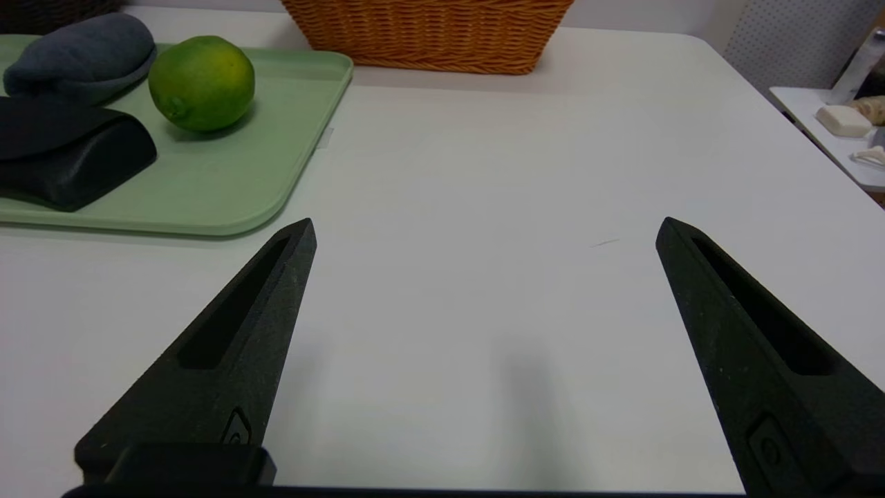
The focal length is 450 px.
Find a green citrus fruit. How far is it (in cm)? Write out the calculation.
Pixel: (200, 82)
Opposite edges: (152, 99), (254, 69)
Size in the image = √((254 - 152)² + (99 - 69)²) = 106 px
True size ≈ 7.1 cm
Distance from the camera = focal length × true size / size in the image = 450 × 7.1 / 106 = 30.1 cm
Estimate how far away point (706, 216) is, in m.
0.29
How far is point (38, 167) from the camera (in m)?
0.26
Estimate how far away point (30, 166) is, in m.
0.26
